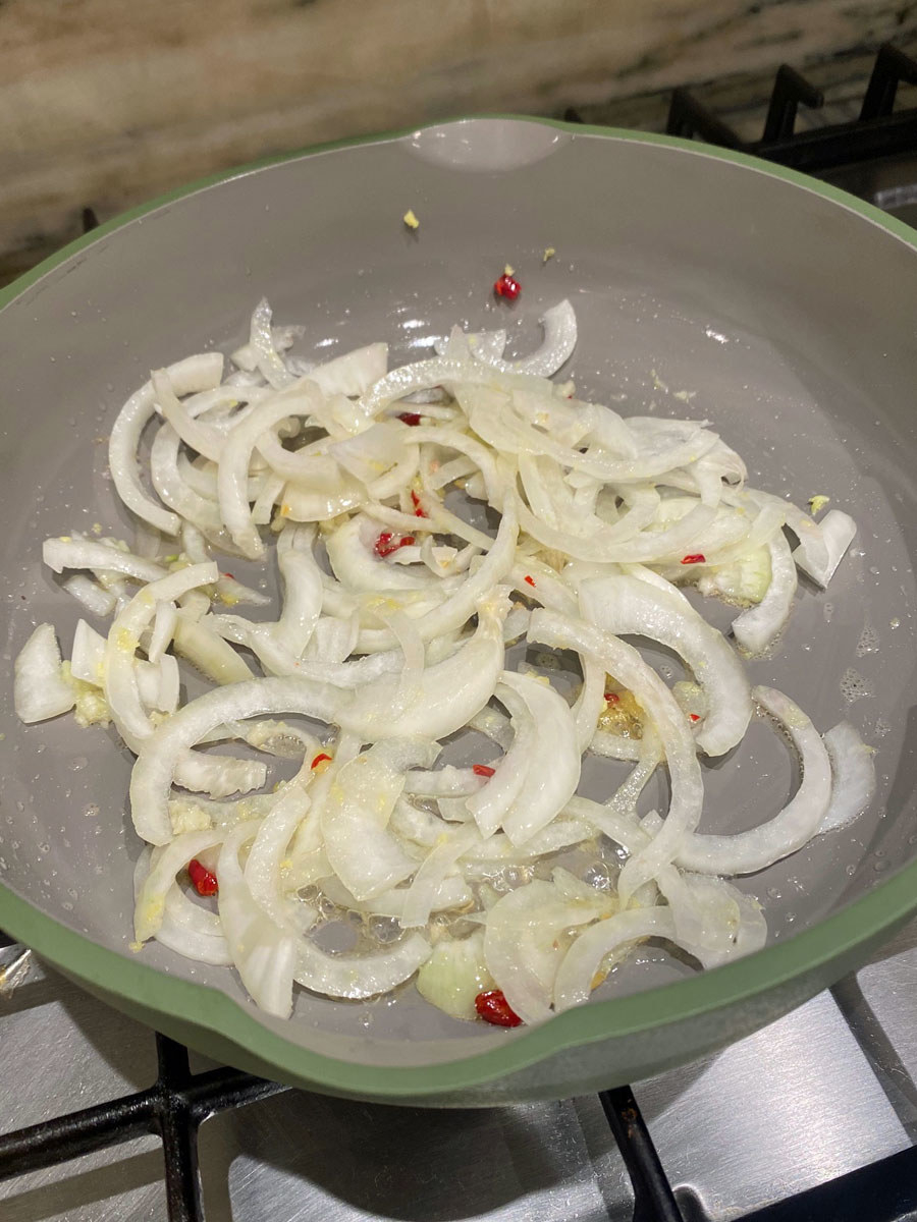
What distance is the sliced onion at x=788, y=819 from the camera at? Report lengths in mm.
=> That's 381 mm.
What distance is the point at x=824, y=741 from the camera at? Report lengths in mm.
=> That's 401 mm.
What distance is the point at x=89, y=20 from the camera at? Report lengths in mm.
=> That's 450 mm.
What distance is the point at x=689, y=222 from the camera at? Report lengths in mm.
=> That's 483 mm.
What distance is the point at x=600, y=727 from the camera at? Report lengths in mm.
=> That's 407 mm.
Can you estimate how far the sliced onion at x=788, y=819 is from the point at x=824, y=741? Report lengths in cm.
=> I'd say 3.3 cm.
